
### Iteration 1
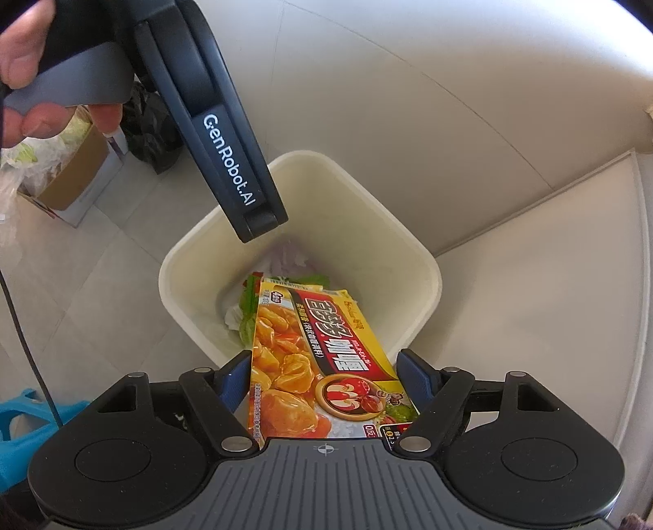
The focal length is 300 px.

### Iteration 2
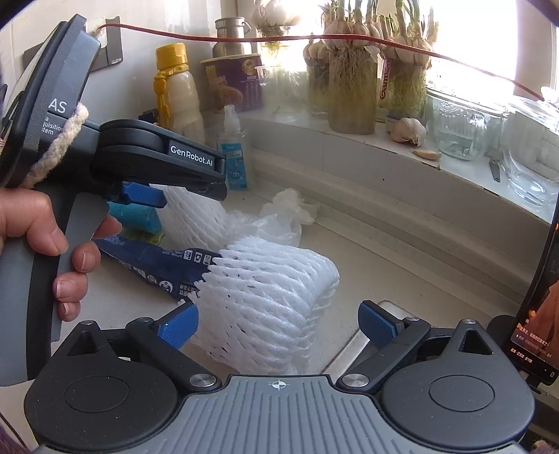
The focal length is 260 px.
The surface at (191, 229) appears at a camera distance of 10.2 in.
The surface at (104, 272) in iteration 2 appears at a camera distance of 11.2 in.
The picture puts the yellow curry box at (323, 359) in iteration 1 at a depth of 5.2 in.
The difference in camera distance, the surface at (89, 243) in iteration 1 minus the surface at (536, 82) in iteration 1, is 19.3 in.
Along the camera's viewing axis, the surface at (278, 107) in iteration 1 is 13.7 in out.
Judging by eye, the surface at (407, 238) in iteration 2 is 10.7 in from the camera.
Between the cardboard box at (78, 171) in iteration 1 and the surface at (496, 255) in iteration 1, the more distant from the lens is the cardboard box at (78, 171) in iteration 1.
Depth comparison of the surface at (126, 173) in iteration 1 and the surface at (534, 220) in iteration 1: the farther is the surface at (126, 173) in iteration 1.
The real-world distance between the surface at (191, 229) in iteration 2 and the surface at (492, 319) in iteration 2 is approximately 13.2 in.
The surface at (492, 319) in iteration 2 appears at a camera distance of 7.9 in.
